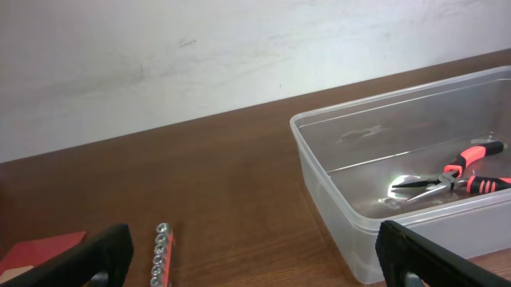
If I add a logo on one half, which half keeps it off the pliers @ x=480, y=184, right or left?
left

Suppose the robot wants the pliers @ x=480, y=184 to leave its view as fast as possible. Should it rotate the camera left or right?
left

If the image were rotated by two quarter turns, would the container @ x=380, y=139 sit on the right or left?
left

